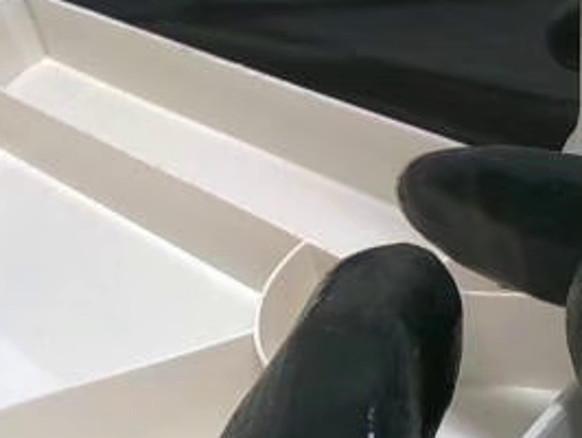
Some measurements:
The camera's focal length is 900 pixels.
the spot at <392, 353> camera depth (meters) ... 0.074
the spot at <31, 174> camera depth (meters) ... 0.326
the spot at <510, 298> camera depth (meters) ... 0.182
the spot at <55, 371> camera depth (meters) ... 0.247
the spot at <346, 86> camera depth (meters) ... 0.333
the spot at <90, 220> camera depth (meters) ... 0.297
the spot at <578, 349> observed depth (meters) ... 0.096
